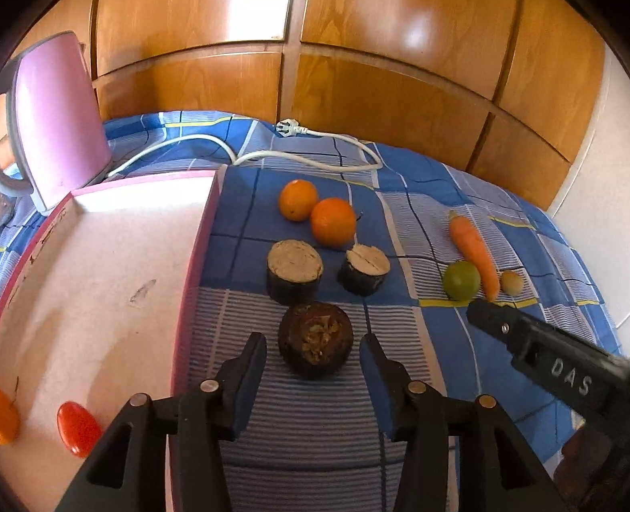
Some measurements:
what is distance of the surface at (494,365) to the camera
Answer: It's roughly 13.6 centimeters from the lens.
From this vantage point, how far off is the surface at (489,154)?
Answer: Around 39.9 centimeters.
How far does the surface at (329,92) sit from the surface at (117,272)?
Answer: Looks like 38.0 centimeters.
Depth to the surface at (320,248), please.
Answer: About 19.4 centimeters.
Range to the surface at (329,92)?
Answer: 33.8 centimeters, roughly.
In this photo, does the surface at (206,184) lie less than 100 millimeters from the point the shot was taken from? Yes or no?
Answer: no
